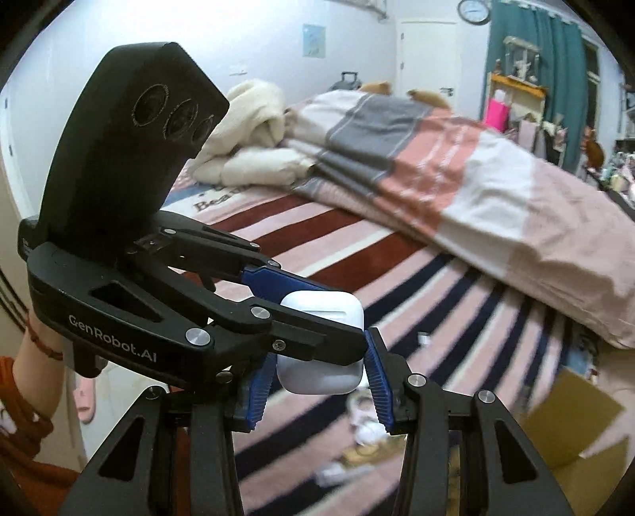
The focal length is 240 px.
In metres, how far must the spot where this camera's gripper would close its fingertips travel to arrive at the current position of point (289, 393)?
0.181

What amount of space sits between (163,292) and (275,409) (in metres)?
0.243

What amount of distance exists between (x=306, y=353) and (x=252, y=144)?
2.421ft

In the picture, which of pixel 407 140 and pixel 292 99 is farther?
pixel 292 99

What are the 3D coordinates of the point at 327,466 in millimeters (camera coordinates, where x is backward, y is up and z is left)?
(-200, -211, -11)

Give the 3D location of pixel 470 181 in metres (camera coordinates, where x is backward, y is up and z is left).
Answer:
(-0.403, 0.182, -0.315)

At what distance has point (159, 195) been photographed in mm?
97

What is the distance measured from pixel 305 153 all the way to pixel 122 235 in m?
0.626

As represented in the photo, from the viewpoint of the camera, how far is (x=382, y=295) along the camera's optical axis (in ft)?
1.269

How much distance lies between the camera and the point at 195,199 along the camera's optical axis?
641mm

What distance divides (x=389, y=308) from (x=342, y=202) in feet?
0.993

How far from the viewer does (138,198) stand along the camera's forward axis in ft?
0.261

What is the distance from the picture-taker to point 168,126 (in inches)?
2.72

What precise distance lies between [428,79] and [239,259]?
11.153 ft

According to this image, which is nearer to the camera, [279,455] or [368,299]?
[279,455]

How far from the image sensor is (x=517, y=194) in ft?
1.105

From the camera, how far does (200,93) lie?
7.3 cm

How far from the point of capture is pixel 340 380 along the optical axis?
96 mm

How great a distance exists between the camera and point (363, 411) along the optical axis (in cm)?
25.1

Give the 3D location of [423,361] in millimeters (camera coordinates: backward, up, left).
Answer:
(-297, -124, -146)

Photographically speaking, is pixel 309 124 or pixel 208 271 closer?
pixel 208 271

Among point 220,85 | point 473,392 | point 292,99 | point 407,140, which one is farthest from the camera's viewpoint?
point 292,99

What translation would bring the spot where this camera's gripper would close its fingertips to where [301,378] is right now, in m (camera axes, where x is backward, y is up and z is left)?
(0.035, -0.008, 0.007)

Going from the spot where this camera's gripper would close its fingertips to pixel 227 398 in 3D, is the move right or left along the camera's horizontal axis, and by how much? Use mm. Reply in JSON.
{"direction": "left", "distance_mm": 26}

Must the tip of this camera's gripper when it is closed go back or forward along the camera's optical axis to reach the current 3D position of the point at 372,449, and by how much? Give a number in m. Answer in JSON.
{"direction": "forward", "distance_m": 0.076}

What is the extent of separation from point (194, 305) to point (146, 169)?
0.060 m

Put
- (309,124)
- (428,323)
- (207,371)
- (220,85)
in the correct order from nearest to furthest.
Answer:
(207,371)
(428,323)
(309,124)
(220,85)
